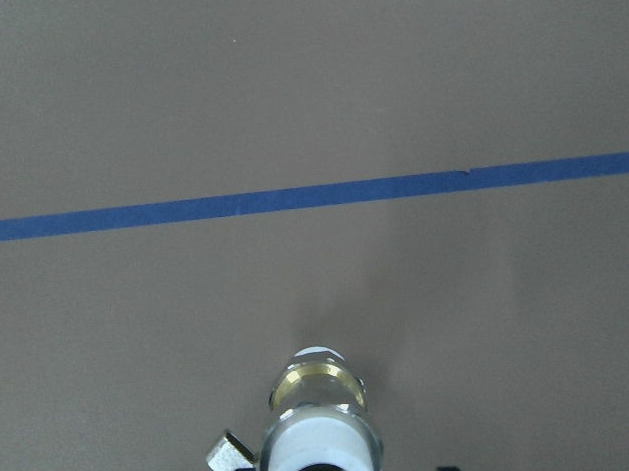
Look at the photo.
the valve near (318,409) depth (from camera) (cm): 15.7
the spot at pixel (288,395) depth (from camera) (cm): 18.4
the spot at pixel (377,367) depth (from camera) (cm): 22.9
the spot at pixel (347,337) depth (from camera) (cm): 22.8
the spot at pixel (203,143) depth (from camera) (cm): 22.1
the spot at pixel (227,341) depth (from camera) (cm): 22.8
